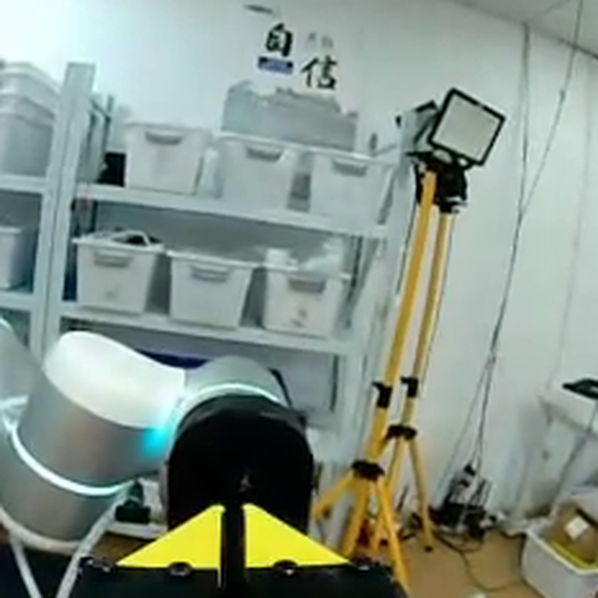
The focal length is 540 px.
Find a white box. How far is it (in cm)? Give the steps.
Pixel: (206, 281)
Opposite edges: (171, 285), (248, 294)
Apparent span = sqrt((248 - 171)^2 + (294 - 285)^2) = 78 px
Real span: about 25.2 cm
Distance from the camera = focal length * real span / apparent span = 540 * 25.2 / 78 = 174.5 cm
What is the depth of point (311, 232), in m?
2.193
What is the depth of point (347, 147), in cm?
230.9
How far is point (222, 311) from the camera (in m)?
1.800
